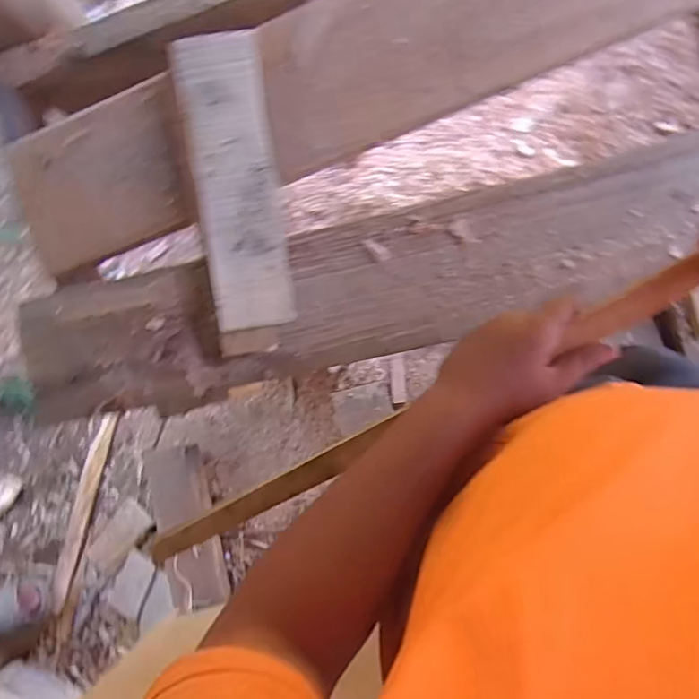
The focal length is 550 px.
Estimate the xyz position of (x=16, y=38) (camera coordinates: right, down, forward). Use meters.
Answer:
(-0.411, -0.384, 0.684)

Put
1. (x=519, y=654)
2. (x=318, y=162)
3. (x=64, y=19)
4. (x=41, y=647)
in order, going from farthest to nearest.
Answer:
(x=41, y=647) > (x=64, y=19) > (x=318, y=162) > (x=519, y=654)

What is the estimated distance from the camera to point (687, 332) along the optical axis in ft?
3.72

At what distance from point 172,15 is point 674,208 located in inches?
24.48

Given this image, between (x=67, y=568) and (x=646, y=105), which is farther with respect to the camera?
(x=67, y=568)

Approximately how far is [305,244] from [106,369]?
267mm

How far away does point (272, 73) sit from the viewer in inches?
24.36

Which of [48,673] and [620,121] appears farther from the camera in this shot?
[48,673]

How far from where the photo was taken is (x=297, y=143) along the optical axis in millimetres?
623

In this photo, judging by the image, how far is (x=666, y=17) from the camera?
1.855 ft

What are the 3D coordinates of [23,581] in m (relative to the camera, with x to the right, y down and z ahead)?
(-0.846, 0.602, 1.437)

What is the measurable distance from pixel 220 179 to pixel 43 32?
32.6cm

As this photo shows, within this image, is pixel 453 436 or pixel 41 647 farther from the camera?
pixel 41 647

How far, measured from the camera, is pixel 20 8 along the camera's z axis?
660 mm

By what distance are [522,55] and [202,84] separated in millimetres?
348

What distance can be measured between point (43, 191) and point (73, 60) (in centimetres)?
17.1

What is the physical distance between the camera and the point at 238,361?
0.64 metres

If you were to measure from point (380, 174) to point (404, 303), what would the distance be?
840mm

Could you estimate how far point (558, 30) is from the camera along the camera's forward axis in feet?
1.90

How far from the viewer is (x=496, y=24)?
0.59 m

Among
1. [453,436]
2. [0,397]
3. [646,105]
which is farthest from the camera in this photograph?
[0,397]

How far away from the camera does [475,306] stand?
60.6cm

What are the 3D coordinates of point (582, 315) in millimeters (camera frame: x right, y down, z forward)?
(187, -27, 443)
